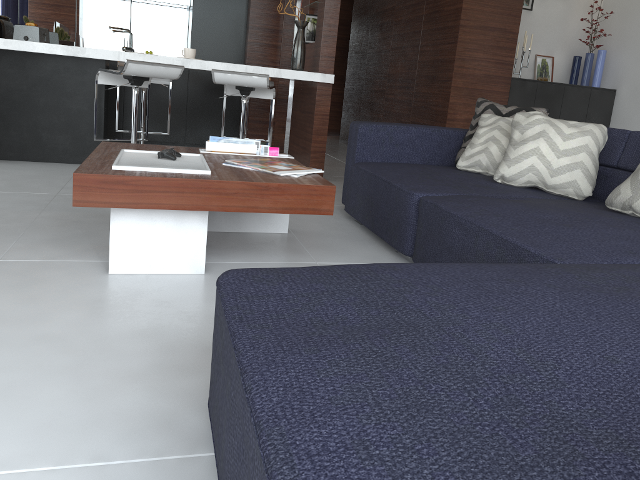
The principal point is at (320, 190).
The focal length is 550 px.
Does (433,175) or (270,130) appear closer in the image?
(433,175)

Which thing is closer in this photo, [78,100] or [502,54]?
[78,100]

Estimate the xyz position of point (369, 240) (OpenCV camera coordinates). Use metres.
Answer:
(0.23, 0.22, 2.50)

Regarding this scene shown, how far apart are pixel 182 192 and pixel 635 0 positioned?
16.0ft

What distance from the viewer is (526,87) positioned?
15.7ft

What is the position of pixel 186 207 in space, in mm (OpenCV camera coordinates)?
(-411, 53, 1702)

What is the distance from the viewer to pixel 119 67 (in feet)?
12.7

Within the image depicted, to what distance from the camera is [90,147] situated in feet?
12.1

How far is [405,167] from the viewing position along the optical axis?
264 centimetres

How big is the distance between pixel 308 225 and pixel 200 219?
3.02ft

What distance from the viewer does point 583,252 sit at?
143cm

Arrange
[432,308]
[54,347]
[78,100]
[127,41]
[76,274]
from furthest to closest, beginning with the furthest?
[127,41], [78,100], [76,274], [54,347], [432,308]

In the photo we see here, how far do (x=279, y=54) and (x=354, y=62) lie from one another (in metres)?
1.97

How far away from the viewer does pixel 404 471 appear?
516mm

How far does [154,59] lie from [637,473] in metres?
3.45

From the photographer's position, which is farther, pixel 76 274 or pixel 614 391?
pixel 76 274

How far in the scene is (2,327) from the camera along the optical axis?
1353 mm

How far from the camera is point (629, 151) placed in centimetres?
228

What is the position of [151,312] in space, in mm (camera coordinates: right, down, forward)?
(-463, 336, 1519)

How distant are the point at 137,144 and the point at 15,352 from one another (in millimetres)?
1251

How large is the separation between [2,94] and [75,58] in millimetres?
497

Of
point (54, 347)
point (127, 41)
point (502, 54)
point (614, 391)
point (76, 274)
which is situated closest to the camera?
point (614, 391)

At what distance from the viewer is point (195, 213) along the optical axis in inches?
71.2
